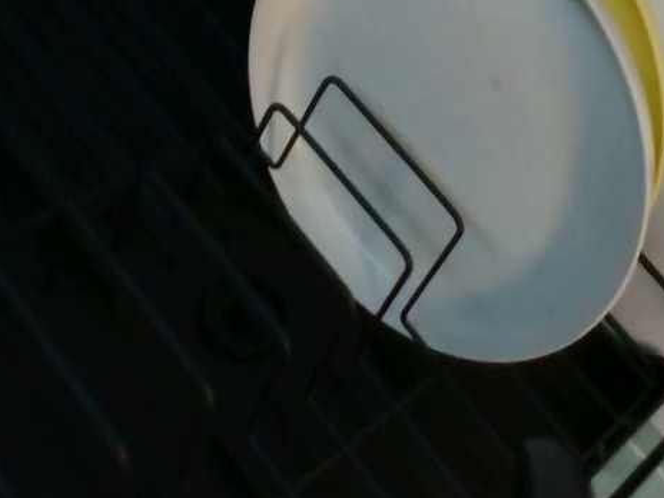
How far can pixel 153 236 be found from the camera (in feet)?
1.407

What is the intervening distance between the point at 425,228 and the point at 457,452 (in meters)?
0.113

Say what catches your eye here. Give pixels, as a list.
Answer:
- yellow plate (627, 37)
- white plate (462, 139)

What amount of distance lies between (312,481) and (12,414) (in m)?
0.134

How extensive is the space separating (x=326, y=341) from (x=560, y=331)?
0.386ft

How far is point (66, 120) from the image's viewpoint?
442mm

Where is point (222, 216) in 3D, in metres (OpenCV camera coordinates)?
(-0.056, -0.017, 0.445)

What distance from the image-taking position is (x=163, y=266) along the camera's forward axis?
0.423 meters

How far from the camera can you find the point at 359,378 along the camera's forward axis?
42.7cm

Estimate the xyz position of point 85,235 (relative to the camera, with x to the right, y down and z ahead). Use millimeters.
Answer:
(-117, -6, 414)

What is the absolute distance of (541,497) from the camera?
3.69 inches

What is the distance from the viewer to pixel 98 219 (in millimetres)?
423

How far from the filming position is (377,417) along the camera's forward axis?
16.49 inches

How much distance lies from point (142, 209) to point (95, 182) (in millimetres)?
26

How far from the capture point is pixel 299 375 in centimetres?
41.8
